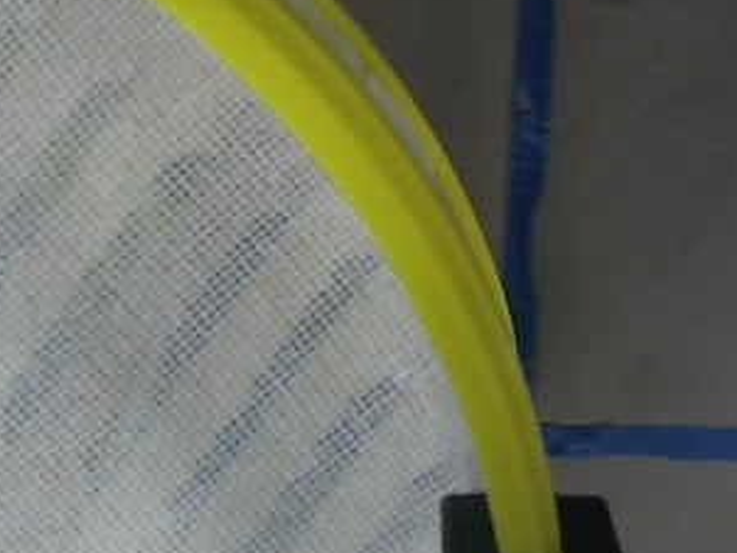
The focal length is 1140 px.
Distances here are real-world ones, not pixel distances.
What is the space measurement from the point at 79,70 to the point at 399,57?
0.15m

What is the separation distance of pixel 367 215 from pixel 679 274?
0.19m

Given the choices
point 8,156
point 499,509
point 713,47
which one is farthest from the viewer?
point 713,47

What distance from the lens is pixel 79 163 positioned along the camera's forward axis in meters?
0.15

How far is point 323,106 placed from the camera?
120 millimetres

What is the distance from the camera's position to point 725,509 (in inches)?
12.53

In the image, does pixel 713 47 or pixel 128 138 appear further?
pixel 713 47

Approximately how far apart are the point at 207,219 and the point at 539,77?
0.502 ft

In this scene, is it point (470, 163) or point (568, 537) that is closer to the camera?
point (568, 537)

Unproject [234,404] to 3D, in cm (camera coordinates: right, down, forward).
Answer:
(-1.9, 1.8, 16.4)

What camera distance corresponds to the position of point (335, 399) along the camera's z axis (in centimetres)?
16.1

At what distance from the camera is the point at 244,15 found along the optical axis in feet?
0.38

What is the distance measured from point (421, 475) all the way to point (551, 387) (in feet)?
0.51

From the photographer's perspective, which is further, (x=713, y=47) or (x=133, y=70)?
(x=713, y=47)

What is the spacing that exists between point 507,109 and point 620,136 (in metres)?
0.03

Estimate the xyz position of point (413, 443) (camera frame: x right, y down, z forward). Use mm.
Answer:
(6, 23, 160)

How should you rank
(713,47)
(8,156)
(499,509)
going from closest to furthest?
1. (499,509)
2. (8,156)
3. (713,47)

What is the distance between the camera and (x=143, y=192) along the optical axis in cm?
15.4

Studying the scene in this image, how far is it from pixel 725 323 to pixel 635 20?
0.278 feet

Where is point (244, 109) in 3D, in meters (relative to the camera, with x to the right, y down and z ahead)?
(-0.016, -0.021, 0.146)

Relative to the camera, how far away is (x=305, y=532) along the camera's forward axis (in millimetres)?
167

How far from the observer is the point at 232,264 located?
0.16 m

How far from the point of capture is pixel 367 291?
154 mm
